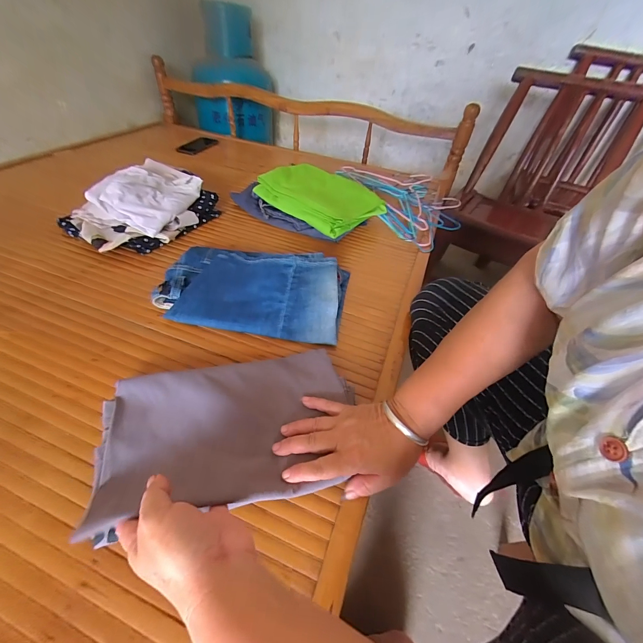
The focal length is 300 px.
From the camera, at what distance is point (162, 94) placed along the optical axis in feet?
3.947

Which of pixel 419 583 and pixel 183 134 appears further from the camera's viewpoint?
pixel 183 134

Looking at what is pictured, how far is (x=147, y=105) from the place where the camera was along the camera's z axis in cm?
116.7

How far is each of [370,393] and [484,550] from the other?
17.17 inches

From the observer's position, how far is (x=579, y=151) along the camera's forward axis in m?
1.092

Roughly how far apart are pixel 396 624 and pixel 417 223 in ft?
2.614

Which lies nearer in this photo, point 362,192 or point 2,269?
point 2,269

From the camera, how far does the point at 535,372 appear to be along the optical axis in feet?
1.274

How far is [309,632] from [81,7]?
5.041 ft

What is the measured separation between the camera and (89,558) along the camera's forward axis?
27.9 centimetres

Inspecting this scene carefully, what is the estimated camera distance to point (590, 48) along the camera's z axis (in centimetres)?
102.4

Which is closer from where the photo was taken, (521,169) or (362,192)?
(362,192)

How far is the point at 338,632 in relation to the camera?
172 millimetres

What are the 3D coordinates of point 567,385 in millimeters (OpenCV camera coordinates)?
(160, 42, 197)

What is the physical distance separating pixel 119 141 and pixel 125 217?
0.611m

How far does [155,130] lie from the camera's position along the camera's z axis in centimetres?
110.0

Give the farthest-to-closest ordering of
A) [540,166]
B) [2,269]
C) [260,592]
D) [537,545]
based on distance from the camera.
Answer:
[540,166], [2,269], [537,545], [260,592]

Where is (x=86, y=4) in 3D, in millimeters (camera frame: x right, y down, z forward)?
(-724, -976, 932)

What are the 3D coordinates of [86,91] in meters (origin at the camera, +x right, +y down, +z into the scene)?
(-0.754, -0.740, 0.973)

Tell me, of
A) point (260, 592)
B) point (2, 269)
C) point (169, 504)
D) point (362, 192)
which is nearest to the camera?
point (260, 592)

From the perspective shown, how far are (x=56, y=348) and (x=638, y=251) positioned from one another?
633 millimetres

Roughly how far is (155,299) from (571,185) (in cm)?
144.5

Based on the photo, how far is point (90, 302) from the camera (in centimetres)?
50.5
